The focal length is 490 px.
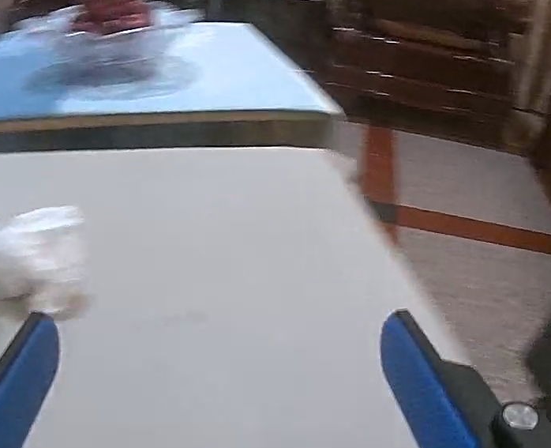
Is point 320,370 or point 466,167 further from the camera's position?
point 466,167

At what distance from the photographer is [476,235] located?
1.361 meters

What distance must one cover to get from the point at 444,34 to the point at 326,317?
79.06 inches

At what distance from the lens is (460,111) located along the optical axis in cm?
192.2

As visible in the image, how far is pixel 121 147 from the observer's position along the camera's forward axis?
58.2 centimetres

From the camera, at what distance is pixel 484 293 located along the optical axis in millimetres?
1146

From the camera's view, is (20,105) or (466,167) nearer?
(20,105)

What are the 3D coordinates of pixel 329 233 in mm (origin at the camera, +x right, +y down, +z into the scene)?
(43, 8, 383)

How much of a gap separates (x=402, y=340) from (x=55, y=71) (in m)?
0.747

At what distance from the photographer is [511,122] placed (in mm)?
2280

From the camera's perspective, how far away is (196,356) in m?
0.266

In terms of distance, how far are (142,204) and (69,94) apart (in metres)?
0.311

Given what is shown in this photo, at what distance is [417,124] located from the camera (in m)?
2.030

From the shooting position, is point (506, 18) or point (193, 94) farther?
point (506, 18)

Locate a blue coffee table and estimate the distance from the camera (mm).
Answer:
(132,88), 634 mm

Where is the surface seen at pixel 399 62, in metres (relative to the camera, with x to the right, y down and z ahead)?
(0.520, -0.655, 1.879)

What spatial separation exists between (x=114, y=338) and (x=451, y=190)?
1.493m

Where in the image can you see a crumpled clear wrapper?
[17, 257]

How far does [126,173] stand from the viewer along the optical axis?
17.04 inches

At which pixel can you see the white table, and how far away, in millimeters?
[203,246], 355 millimeters
